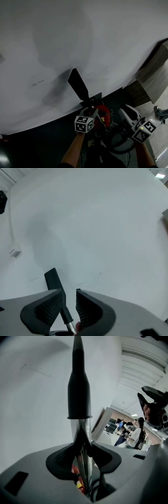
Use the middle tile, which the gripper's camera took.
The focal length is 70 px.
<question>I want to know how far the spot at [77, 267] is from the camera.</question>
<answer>0.341 meters.</answer>
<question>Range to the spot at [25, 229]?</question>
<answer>0.366 meters.</answer>
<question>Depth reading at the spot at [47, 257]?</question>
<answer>0.346 meters.</answer>
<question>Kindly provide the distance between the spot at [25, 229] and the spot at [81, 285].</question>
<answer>0.535 meters.</answer>
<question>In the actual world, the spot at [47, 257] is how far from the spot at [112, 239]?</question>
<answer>0.364 meters.</answer>
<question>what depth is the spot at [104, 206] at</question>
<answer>0.372 meters.</answer>
